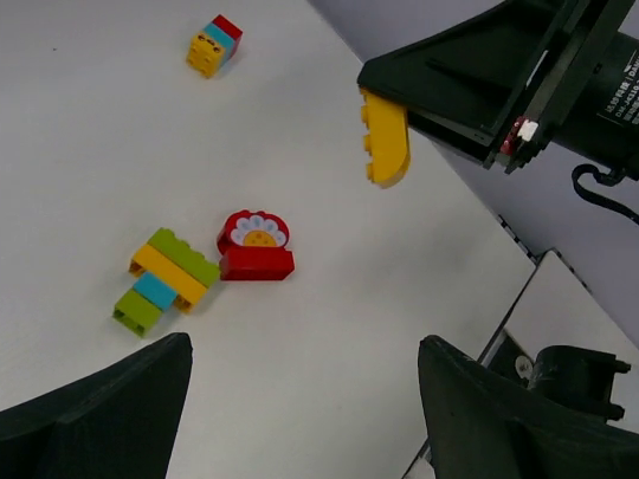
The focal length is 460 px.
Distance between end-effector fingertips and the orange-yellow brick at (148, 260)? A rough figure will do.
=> Estimated at 0.26 m.
